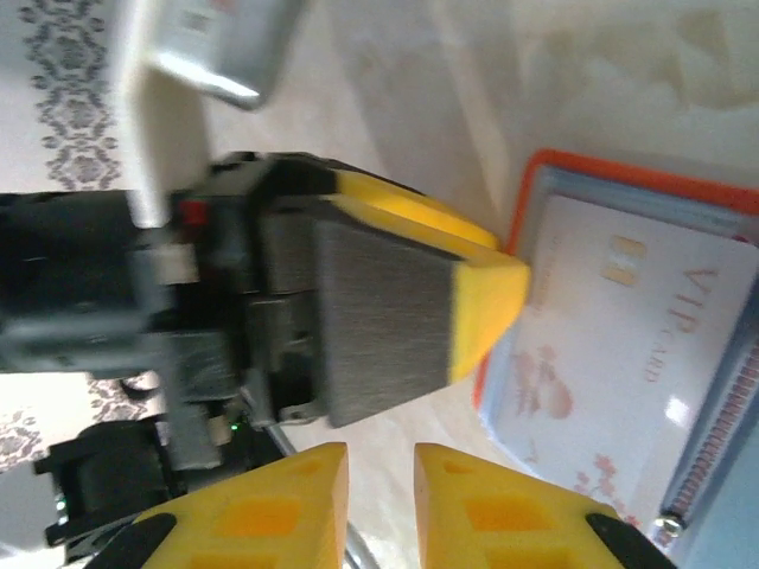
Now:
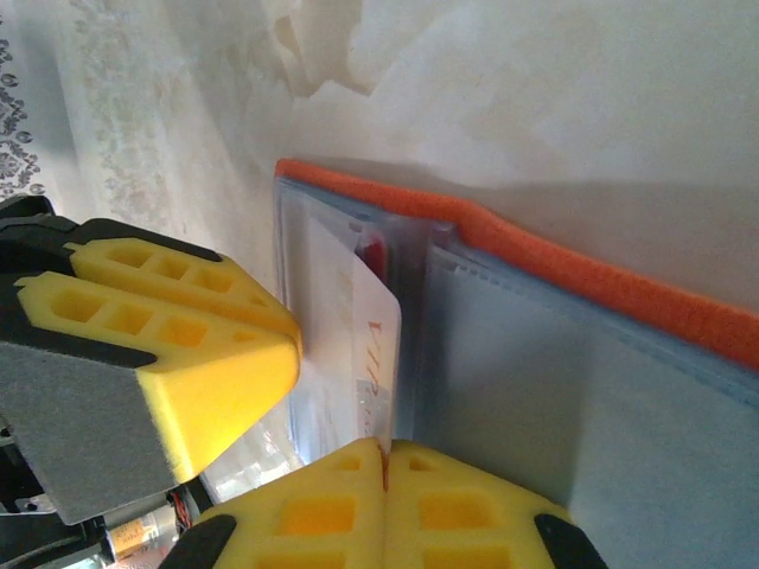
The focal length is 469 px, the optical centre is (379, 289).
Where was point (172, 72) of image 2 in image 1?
[405, 46]
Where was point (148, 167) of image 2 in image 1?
[311, 142]
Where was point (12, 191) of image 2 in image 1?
[85, 143]
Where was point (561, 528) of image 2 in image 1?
on the gripper
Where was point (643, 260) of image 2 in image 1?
out of view
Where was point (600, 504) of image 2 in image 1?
out of view
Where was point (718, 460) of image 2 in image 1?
out of view
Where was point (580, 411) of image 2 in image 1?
out of view
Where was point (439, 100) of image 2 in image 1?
out of view
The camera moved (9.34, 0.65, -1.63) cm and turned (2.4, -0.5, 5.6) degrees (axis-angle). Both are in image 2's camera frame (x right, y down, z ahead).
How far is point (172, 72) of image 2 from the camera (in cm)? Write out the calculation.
Match in image 1: (405, 46)
Lens distortion: small
Without the rotation = (405, 46) rotated by (-2.4, 0.5, -5.6) degrees = (386, 69)
Shift in x = 386 - 172 = 214 px
Pixels from centre = 386 - 379 = 7 px
Depth = (focal length × move right - pixels from centre × move ahead) / shift = (469 × 9.34 - 7 × (-1.63)) / 214 = (4380.46 - (-11.41)) / 214 = 4391.87 / 214 = 20.5 cm
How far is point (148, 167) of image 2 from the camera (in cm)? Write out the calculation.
Match in image 1: (311, 142)
Lens distortion: small
Without the rotation = (311, 142) rotated by (-2.4, 0.5, -5.6) degrees = (303, 170)
Shift in x = 303 - 148 = 155 px
Pixels from centre = 303 - 379 = -76 px
Depth = (focal length × move right - pixels from centre × move ahead) / shift = (469 × 9.34 - (-76) × (-1.63)) / 155 = (4380.46 - 123.88) / 155 = 4256.58 / 155 = 27.5 cm
